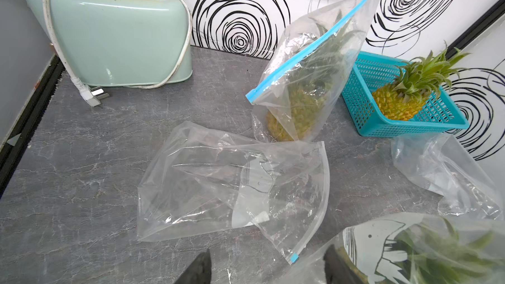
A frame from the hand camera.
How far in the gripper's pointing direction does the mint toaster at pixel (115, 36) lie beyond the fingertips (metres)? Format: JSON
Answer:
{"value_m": 0.303}
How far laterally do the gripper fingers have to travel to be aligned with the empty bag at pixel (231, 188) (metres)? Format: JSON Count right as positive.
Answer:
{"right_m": -0.067}
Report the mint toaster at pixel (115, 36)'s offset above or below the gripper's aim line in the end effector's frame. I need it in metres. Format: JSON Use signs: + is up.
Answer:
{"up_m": 0.111}
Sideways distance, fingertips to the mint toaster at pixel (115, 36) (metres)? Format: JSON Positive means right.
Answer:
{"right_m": -0.254}
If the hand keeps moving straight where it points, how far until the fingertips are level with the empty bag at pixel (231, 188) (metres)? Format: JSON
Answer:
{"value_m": 0.237}
